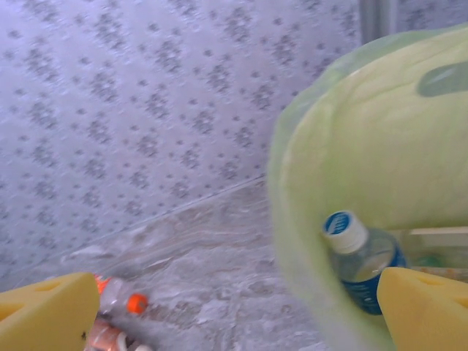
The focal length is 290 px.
Operator: Relative to the small white cap at (346, 234), is the lime-green bag at (371, 142) up or down in the image?
Robot: up
Operator: Would the robot find the small white cap at (346, 234) too wide for its fingers, which open to 20 millimetres? Return a boolean.
Robot: True
Operator: Which is it in the photo: is the bottle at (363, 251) up or down from the lime-green bag at (371, 142)?
Robot: down
Operator: Does the lime-green bag at (371, 142) need moving right or left to be centred horizontally in the frame?
Robot: left
